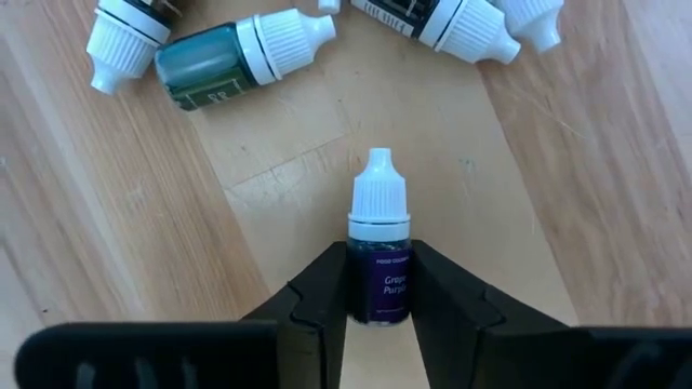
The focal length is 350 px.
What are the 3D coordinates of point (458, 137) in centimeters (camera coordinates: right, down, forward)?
(3.4, -1.8, 10.7)

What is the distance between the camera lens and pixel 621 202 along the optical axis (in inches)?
4.22

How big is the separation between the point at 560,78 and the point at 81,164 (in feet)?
0.501

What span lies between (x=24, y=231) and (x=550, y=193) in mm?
171

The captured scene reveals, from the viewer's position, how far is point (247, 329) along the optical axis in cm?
3.5

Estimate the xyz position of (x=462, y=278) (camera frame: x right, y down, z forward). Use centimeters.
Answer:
(2.5, 1.8, 7.7)

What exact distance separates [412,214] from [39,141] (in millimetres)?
122

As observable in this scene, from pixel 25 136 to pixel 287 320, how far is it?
0.377ft

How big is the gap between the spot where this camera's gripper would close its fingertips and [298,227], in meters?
0.028

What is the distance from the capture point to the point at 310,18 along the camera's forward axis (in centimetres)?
9.5

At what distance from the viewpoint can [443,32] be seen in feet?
0.301

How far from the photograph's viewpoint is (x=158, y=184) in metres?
0.112

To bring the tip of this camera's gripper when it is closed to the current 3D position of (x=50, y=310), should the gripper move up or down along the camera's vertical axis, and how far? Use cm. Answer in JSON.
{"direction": "down", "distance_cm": 1.9}

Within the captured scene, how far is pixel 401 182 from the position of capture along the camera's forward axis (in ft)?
0.320

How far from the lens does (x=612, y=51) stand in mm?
104

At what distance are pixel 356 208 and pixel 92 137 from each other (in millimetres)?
89

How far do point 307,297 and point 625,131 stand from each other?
0.351 ft

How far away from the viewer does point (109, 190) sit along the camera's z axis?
11.3cm

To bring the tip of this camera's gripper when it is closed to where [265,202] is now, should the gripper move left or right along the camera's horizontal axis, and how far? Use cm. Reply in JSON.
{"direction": "left", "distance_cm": 3.6}

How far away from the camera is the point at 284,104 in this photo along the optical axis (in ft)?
0.356

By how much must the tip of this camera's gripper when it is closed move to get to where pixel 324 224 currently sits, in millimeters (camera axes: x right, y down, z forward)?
(-18, -11, 2)

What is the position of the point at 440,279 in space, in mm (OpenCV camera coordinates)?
(21, 18, 78)
